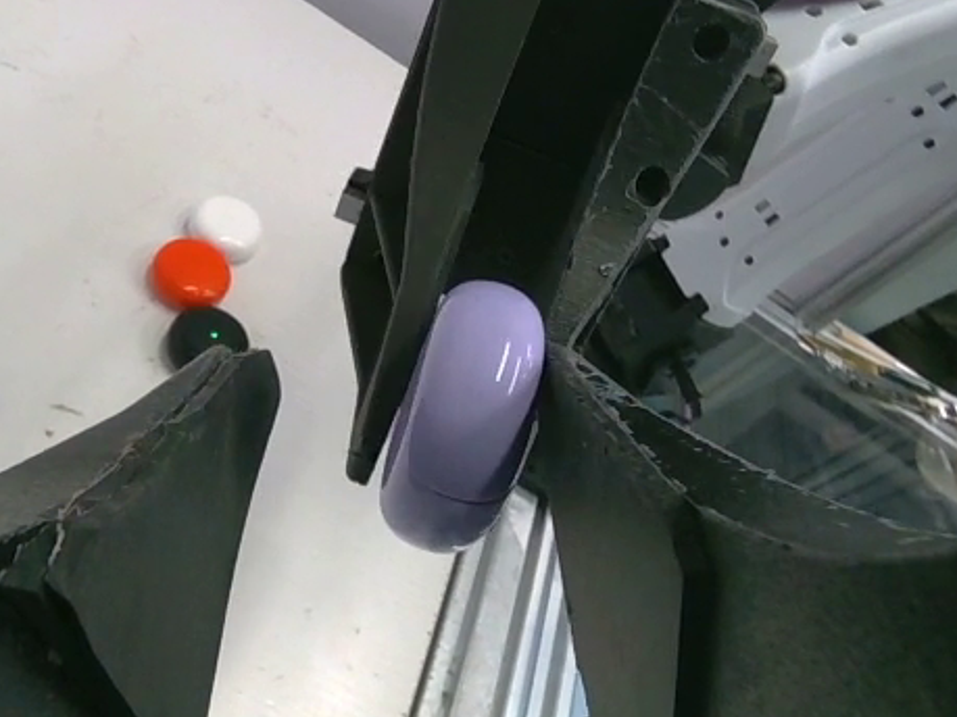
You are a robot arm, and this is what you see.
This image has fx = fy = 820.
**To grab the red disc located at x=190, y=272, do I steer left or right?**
left

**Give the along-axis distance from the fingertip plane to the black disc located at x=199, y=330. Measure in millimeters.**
about 191 millimeters

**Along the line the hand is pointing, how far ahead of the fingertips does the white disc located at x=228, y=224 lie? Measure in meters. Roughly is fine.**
about 0.28 meters

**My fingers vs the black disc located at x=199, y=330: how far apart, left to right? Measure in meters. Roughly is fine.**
left 0.11 meters

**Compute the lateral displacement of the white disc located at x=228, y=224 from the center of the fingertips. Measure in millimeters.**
left 111 millimeters

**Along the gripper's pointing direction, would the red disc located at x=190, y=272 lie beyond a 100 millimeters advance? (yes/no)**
yes

